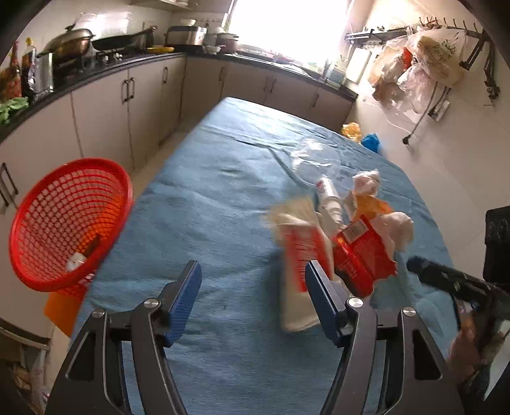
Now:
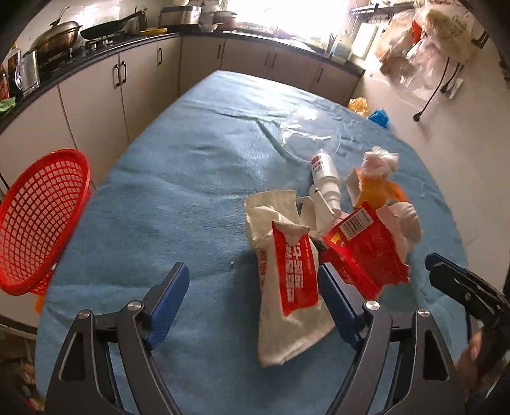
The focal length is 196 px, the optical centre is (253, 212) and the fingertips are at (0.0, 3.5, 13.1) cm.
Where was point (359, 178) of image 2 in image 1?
[354, 197]
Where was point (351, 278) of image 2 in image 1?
[352, 269]
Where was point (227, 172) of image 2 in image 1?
[252, 191]
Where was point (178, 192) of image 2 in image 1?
[215, 206]
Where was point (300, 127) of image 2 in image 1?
[308, 156]
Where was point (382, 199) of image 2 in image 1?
[374, 213]
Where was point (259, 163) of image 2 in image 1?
[276, 185]
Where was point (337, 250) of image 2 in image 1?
[342, 247]
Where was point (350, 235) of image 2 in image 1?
[350, 239]
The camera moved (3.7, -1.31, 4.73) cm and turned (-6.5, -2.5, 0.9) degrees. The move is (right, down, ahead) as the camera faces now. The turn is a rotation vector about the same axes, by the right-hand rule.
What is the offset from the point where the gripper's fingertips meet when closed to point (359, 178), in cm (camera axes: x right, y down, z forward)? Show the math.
Same point in image 1: (354, 197)
Lens distortion: too large to triangulate
Depth ≈ 22.6 cm
Right of the camera ≈ 13.7 cm
Down from the camera ≈ -4.4 cm
From the fingertips = (right, down, depth) − fingertips = (13.7, -4.4, 22.6) − (0.0, 3.5, 13.1) = (13.7, -7.9, 9.5) cm
Between the fingers? no
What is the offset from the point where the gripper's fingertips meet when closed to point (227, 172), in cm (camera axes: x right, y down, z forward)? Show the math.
Same point in image 1: (252, 191)
Lens distortion: small
Without the rotation = (252, 191) rotated by (6.5, 2.5, -0.9) degrees = (260, 168)
Disparity in x = 260 − 227 = 33 px
Pixels from centre = 260 − 253 = 7 px
Depth = (focal length × move right − pixels from centre × move ahead) ÷ disparity = (196 × 3.7 − 7 × 4.73) ÷ 33 = (725.2 − 33.11) ÷ 33 = 692.09 ÷ 33 = 21.0 cm
Right of the camera = (x − centre x) × depth ÷ focal length = (227 − 253) × 21.0 ÷ 196 = -2.8 cm
Down from the camera = (y − centre y) × depth ÷ focal length = (172 − 212) × 21.0 ÷ 196 = -4.3 cm
From the fingertips = (right, down, depth) − fingertips = (-2.8, -4.3, 21.0) − (0.0, 3.5, 13.1) = (-2.8, -7.8, 7.9) cm
Between the fingers? no
